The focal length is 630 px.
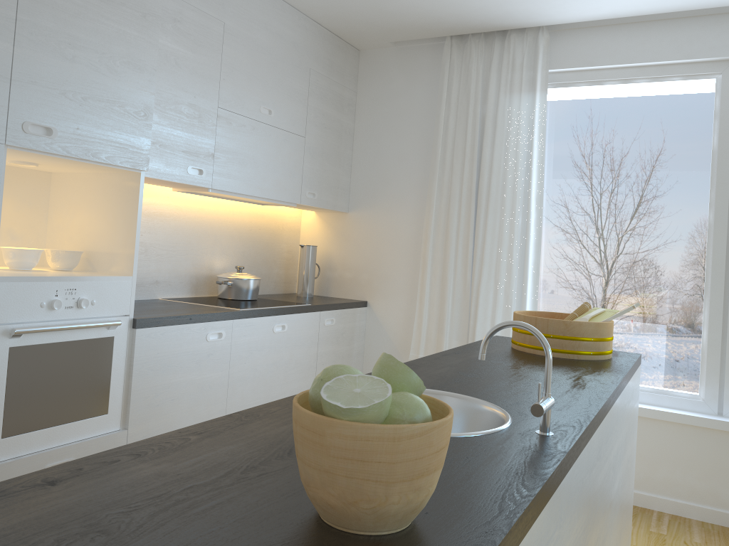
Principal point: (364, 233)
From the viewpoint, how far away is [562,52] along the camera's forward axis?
12.4 feet

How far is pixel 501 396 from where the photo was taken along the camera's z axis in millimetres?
1563

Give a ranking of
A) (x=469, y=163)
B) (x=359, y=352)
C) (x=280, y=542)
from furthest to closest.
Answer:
(x=359, y=352) → (x=469, y=163) → (x=280, y=542)

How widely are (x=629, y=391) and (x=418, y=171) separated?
90.7 inches

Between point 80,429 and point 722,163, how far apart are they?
3.37 m

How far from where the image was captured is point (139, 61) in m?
2.50

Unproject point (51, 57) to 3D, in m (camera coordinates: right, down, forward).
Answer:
(-1.07, -0.60, 2.16)

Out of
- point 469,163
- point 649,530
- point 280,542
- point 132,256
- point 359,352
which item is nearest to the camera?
point 280,542

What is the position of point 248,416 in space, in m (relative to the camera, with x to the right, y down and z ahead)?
(-0.22, 0.36, 1.22)

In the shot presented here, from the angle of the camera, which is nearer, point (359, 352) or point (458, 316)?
point (458, 316)

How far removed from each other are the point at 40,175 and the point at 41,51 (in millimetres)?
809

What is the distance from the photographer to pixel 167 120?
2.90 meters

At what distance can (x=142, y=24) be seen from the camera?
98.2 inches

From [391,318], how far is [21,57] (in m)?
2.76

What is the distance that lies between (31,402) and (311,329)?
1736 mm

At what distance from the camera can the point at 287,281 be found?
14.7 ft

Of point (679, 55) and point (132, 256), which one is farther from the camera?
point (679, 55)

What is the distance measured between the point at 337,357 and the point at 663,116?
2.41 meters

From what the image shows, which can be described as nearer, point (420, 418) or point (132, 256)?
point (420, 418)

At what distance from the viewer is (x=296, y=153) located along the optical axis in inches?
151

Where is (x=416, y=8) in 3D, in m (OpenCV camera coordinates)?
(0.30, -1.29, 3.62)

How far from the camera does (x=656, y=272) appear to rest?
3561 mm

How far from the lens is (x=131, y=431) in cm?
255
